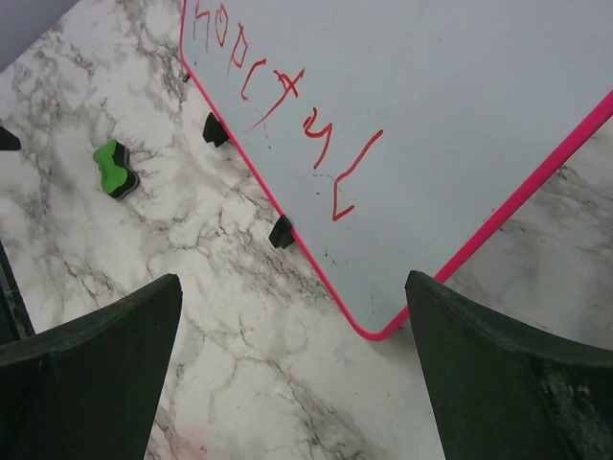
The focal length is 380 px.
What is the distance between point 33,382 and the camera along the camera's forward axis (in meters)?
0.07

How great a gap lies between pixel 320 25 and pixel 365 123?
78mm

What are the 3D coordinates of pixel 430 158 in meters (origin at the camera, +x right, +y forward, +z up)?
(0.065, 0.201, 0.039)

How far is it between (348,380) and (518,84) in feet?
0.77

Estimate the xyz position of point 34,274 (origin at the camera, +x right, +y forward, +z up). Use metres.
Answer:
(-0.326, 0.440, -0.050)

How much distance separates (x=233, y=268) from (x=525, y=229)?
0.25 metres

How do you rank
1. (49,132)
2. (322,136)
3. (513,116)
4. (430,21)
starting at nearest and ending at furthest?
(513,116) → (430,21) → (322,136) → (49,132)

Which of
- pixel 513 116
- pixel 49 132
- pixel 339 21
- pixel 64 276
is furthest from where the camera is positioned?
pixel 49 132

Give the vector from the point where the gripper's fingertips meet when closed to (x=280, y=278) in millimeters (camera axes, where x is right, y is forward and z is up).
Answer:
(-20, 193, -22)

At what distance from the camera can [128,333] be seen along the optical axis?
10.3cm

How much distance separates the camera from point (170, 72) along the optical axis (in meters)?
0.49

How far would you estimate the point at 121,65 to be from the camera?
20.66 inches

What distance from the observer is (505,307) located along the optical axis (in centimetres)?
27.9

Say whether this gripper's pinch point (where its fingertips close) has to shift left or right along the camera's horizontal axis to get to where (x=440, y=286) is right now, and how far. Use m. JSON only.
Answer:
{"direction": "right", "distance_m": 0.048}

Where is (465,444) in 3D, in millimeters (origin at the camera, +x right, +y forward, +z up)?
(39, 93, -53)

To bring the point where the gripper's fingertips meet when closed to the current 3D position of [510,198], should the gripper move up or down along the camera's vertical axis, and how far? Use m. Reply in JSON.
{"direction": "up", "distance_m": 0.035}

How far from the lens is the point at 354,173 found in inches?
9.88

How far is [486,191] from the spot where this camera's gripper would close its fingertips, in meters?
0.10

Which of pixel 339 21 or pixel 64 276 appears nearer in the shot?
pixel 339 21

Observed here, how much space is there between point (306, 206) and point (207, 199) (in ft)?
0.47

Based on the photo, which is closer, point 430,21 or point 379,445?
point 430,21

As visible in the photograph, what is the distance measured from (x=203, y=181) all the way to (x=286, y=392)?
0.23 m

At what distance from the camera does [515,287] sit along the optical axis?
281 millimetres

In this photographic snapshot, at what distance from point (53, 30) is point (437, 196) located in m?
0.71

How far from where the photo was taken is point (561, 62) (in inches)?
5.71

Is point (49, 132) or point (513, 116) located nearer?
point (513, 116)

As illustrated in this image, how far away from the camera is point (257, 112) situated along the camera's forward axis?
33.7 centimetres
